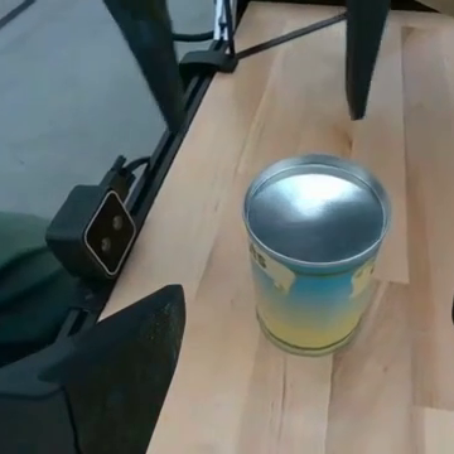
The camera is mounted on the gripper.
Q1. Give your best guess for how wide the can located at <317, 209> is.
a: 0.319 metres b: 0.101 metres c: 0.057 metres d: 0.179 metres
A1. c: 0.057 metres

